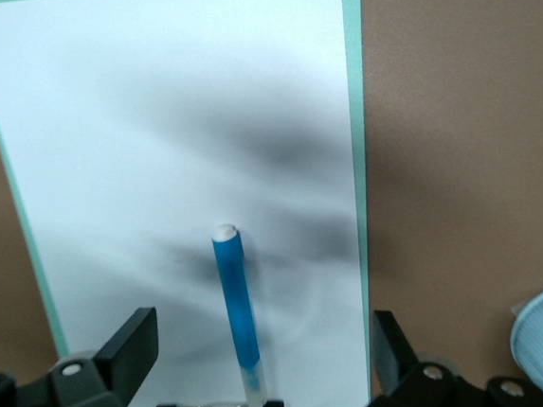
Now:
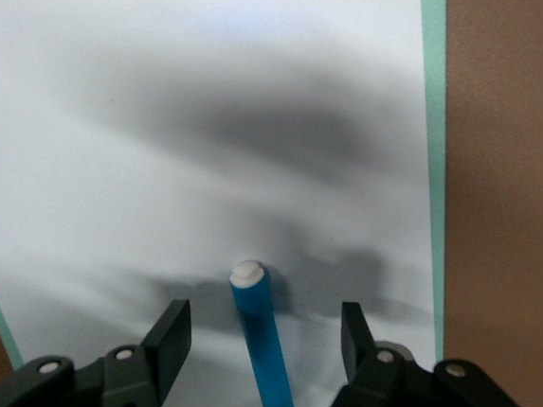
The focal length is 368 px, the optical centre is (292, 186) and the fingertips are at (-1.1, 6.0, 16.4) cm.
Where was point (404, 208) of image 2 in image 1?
[336, 182]
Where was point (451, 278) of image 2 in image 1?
[372, 231]
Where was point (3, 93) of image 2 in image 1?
[59, 98]
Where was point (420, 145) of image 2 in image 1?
[346, 136]
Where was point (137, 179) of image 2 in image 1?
[150, 163]
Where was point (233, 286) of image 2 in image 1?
[214, 240]
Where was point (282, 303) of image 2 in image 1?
[249, 256]
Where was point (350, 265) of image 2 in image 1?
[299, 229]
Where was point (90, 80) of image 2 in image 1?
[121, 92]
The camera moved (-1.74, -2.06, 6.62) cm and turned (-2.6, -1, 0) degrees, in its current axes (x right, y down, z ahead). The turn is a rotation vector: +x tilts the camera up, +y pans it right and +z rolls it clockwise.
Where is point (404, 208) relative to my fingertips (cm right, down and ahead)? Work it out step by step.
Same point in image 1: (336, 182)
Lens distortion: small
Corrected for the turn = (336, 182) rotated by (2.6, 1, 0) degrees = (343, 165)
Shift in x = 343 − 404 = -61 px
Pixels from centre = 343 − 292 = 51 px
Depth = (focal length × move right − pixels from centre × move ahead) / shift = (368 × (-1.74) − 51 × 6.62) / (-61) = (-640.32 − 337.62) / (-61) = -977.94 / (-61) = 16.0 cm
Right of the camera = (x − centre x) × depth / focal length = (404 − 292) × 16.0 / 368 = 4.9 cm
Down from the camera = (y − centre y) × depth / focal length = (208 − 186) × 16.0 / 368 = 1.0 cm
Offset = (right, down, depth) − fingertips = (4.9, 1.0, 16.0) − (-1.1, 6.0, 16.4) = (6.0, -5.0, -0.4) cm
Between the fingers? no
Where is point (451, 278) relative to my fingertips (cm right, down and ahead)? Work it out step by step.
Same point in image 1: (372, 231)
Lens distortion: small
Corrected for the turn = (372, 231) rotated by (2.6, 1, 0) degrees = (378, 214)
Shift in x = 378 − 451 = -73 px
Pixels from centre = 378 − 292 = 86 px
Depth = (focal length × move right − pixels from centre × move ahead) / shift = (368 × (-1.74) − 86 × 6.62) / (-73) = (-640.32 − 569.32) / (-73) = -1209.64 / (-73) = 16.6 cm
Right of the camera = (x − centre x) × depth / focal length = (451 − 292) × 16.6 / 368 = 7.2 cm
Down from the camera = (y − centre y) × depth / focal length = (278 − 186) × 16.6 / 368 = 4.2 cm
Offset = (right, down, depth) − fingertips = (7.2, 4.2, 16.6) − (-1.1, 6.0, 16.4) = (8.3, -1.8, 0.2) cm
Between the fingers? no
